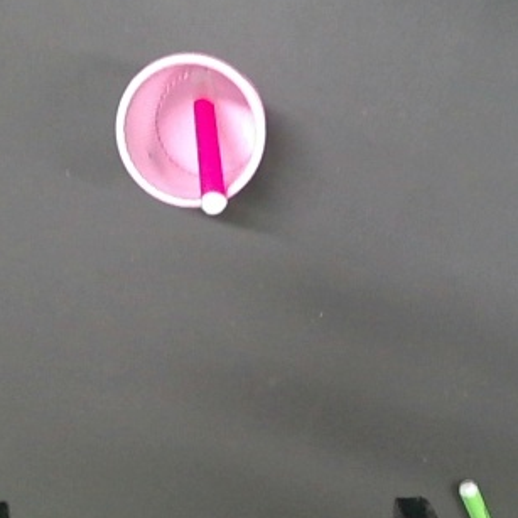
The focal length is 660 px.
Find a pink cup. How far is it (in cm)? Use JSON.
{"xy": [157, 127], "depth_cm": 47.4}
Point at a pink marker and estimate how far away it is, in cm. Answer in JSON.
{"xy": [213, 188], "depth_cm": 38.8}
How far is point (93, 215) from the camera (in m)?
0.51
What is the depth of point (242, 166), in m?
0.45
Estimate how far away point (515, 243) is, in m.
0.50
